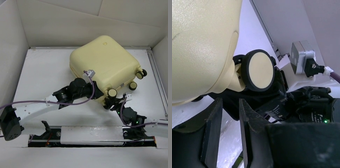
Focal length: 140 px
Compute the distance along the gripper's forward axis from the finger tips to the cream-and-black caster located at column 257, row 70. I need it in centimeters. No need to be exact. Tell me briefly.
It's 5 centimetres.
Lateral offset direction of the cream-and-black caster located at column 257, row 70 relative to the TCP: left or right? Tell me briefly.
Right, judging by the image.
